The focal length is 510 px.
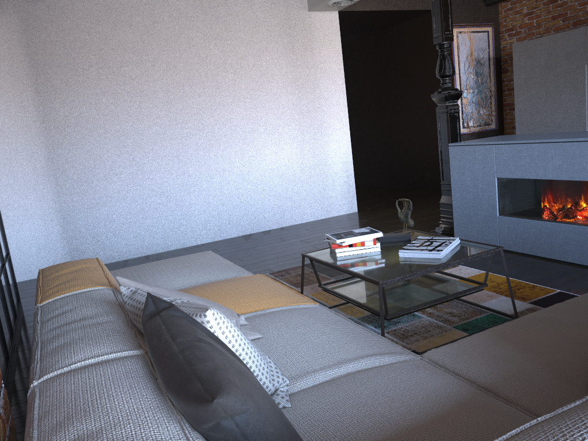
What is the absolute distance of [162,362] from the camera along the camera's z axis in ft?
3.33

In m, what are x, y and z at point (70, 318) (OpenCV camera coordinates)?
(-0.66, 0.28, 1.50)

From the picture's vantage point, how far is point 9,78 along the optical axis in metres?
4.64

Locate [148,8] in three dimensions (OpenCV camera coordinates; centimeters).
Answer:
(-146, -216, 510)

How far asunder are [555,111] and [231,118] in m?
3.69

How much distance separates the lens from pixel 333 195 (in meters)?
6.28

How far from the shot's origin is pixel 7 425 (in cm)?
115

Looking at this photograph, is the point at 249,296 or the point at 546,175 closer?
the point at 249,296

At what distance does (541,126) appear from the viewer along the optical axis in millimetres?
6036

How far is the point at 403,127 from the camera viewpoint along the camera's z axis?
25.2 feet

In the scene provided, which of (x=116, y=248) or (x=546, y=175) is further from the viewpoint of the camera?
(x=116, y=248)

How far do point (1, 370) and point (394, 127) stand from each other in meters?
6.52

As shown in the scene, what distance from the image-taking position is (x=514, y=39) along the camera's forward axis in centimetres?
697

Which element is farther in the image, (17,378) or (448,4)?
(448,4)

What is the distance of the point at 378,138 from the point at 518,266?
5.10 meters

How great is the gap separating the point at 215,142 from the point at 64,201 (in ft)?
5.41

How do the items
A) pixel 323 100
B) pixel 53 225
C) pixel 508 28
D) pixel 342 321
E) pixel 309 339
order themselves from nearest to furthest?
1. pixel 309 339
2. pixel 342 321
3. pixel 53 225
4. pixel 323 100
5. pixel 508 28

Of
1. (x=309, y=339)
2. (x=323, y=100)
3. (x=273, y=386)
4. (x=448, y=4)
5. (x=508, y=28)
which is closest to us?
(x=273, y=386)

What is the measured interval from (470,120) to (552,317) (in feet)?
19.1

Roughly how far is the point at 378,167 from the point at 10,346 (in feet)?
21.4

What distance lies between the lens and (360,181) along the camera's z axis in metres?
9.03

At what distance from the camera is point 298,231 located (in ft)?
18.6

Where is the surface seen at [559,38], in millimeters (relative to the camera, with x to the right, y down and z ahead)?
(2938, -2047, 5634)
